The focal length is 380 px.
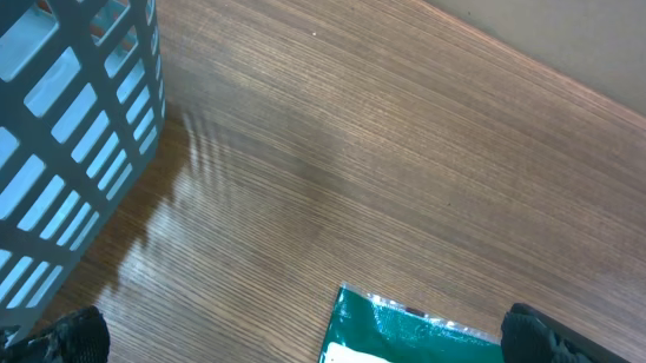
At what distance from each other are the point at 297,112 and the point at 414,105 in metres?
0.114

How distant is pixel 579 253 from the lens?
1.135 ft

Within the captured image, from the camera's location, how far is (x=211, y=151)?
0.317 meters

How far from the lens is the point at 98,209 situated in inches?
9.06

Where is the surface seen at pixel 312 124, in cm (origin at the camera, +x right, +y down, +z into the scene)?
(-0.9, -5.1, 34.4)

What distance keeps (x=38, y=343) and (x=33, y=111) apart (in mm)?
102

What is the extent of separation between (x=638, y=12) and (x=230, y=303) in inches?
16.81

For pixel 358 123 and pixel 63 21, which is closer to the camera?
pixel 63 21

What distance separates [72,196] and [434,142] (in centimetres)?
29.1

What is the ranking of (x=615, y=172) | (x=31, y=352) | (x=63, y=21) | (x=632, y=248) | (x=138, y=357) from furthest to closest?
(x=615, y=172) > (x=632, y=248) > (x=138, y=357) > (x=63, y=21) > (x=31, y=352)

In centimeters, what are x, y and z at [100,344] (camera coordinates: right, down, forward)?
(-5.3, 3.9, 8.7)

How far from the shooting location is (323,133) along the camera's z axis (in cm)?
34.2

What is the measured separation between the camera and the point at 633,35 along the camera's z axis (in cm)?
36.7

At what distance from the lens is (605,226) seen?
362mm

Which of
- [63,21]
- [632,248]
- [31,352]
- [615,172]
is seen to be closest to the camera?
[31,352]

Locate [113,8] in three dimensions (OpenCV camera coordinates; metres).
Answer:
(-0.092, -0.076, 0.166)

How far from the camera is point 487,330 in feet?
0.998

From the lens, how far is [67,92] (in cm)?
14.8

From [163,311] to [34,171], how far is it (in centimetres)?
14.9

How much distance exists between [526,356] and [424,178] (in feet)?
0.882

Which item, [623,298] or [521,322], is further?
[623,298]

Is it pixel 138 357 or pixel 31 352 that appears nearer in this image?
pixel 31 352

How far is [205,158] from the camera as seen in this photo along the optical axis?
313 millimetres
